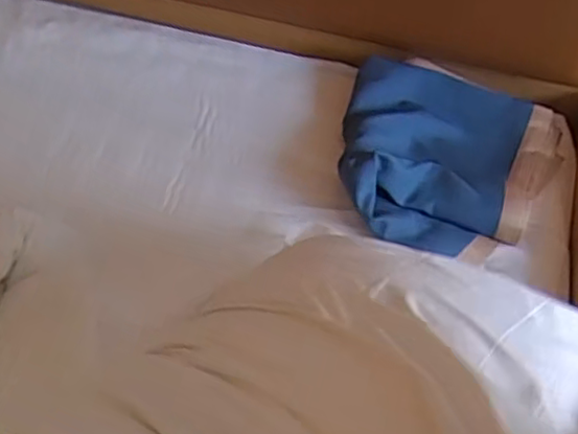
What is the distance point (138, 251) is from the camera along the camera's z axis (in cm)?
90.6

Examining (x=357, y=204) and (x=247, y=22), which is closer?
(x=357, y=204)

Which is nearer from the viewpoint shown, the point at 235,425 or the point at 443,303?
the point at 235,425

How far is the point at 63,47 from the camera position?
113.3 centimetres

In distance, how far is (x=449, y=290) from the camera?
0.628m

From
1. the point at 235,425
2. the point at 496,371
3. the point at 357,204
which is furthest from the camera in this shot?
the point at 357,204

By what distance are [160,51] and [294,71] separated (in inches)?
8.88

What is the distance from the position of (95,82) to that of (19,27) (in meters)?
0.169

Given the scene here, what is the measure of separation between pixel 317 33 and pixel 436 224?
1.186 feet

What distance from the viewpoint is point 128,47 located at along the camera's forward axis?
1.129m

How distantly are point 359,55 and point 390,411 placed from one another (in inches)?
30.27

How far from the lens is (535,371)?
568mm

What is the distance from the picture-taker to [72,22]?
1.141m

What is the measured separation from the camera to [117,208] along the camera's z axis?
3.003 ft

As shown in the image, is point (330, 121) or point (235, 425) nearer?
point (235, 425)

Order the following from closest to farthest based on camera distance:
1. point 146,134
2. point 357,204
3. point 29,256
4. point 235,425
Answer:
point 235,425, point 29,256, point 357,204, point 146,134

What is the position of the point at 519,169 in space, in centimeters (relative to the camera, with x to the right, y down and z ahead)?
(32.6, -6.6, 98.4)

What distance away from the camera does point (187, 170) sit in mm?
1022

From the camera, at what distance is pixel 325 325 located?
54.6 centimetres

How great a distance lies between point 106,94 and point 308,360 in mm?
766

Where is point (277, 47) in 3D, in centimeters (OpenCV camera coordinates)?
(-1.9, -28.2, 114.7)

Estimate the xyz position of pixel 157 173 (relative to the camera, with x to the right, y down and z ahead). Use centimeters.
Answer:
(-20.4, -6.8, 106.1)

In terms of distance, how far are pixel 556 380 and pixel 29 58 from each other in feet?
3.116
